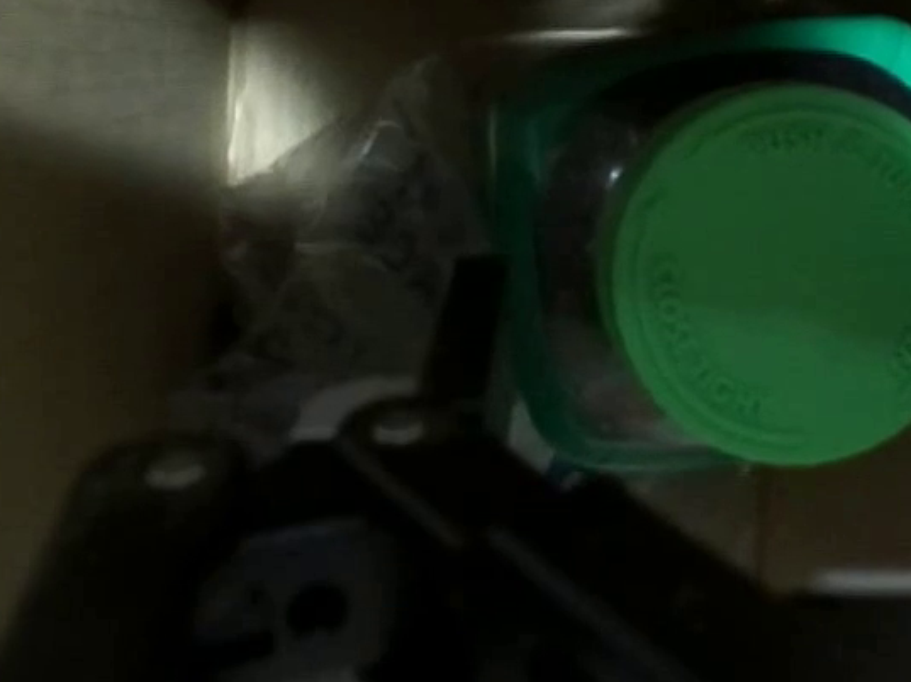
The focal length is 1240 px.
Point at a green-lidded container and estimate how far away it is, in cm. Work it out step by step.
Location: (738, 233)
Edge pixels: (716, 31), (762, 461)
Size in pixels = √((762 - 716)² + (461 - 31)²) = 432 px
Physical size ≈ 7.1 cm
Distance = focal length · physical size / size in pixels = 1240 · 7.1 / 432 = 20.4 cm
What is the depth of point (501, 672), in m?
0.097
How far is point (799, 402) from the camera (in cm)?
19.2
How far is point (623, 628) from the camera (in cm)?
8.3
